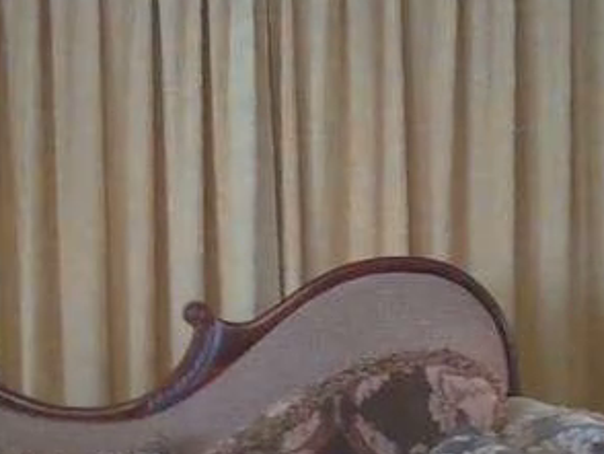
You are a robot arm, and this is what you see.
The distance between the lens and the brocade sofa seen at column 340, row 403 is 1.73 meters.
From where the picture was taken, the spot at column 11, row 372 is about 2.46 meters away.
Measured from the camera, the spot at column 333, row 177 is 2.63 meters away.
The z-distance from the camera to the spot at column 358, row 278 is 2.03 meters.
